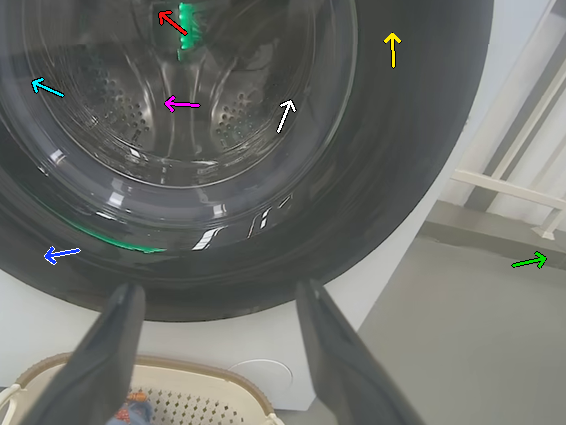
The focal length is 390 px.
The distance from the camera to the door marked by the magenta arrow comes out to 39 centimeters.
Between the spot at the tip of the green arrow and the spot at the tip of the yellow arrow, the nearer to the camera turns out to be the spot at the tip of the yellow arrow.
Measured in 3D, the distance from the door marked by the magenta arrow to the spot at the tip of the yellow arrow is 21 centimeters.
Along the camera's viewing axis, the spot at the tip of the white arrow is 40 centimeters out.
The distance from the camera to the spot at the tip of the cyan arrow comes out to 33 centimeters.
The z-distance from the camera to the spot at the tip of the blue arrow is 35 centimeters.
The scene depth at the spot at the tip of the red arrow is 34 centimeters.
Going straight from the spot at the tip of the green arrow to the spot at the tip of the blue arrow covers 178 centimeters.
